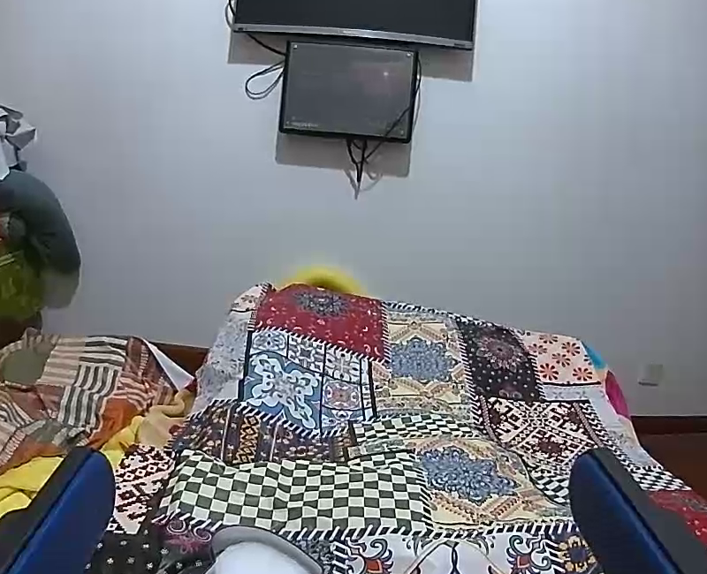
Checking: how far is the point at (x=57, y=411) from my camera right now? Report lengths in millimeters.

954 mm.

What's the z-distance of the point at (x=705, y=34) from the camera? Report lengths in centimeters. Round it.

152 cm.

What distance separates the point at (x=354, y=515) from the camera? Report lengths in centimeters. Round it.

47 cm.

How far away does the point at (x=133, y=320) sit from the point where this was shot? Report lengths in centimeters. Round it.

178 cm.

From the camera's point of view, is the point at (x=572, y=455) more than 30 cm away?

Yep.

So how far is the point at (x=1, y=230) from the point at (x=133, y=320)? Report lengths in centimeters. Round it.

57 cm.

